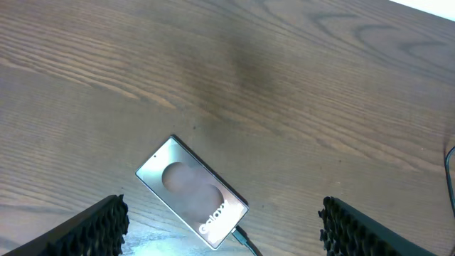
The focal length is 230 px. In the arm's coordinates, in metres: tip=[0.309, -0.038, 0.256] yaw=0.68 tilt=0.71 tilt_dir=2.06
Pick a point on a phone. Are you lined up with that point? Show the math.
Phone: pixel (179, 178)
Where the gripper would land, going straight down: (200, 191)
Offset right in the picture ≈ -0.031 m
Offset up in the picture ≈ 0.020 m
Picture right, in the arm's axes = (cos(yaw), sin(yaw)) = (cos(0.68), sin(0.68)) = (0.778, 0.629)
Picture up, in the arm's axes = (-sin(yaw), cos(yaw)) = (-0.629, 0.778)
Move = offset right * picture right + offset up * picture up = -0.031 * (0.778, 0.629) + 0.020 * (-0.629, 0.778) = (-0.037, -0.004) m
Goal = tip + move = (0.309, -0.038) + (-0.037, -0.004) = (0.272, -0.042) m
Length of the move = sqrt((-0.037)^2 + (-0.004)^2) = 0.037 m
Lined up (within 0.02 m)? 0.037 >= 0.02, so no
